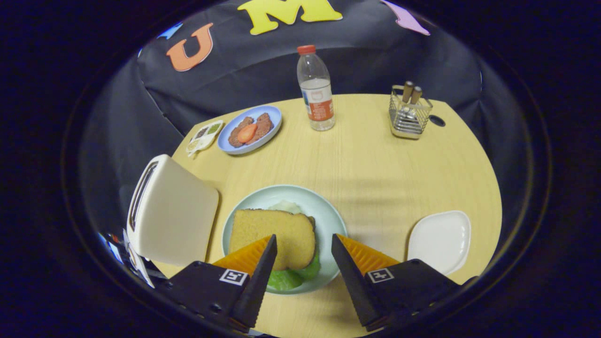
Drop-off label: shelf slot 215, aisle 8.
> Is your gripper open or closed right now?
My gripper is open.
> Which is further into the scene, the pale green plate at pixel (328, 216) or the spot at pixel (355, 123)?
the spot at pixel (355, 123)
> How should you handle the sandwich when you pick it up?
Gently, without squashing the bread.
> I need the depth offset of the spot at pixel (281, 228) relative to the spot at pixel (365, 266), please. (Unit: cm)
10.2 cm
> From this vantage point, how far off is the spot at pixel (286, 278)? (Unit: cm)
14.3 cm
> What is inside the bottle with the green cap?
The cap is red; it looks like clear liquid.
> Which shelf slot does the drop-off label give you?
The label gives shelf slot 215.
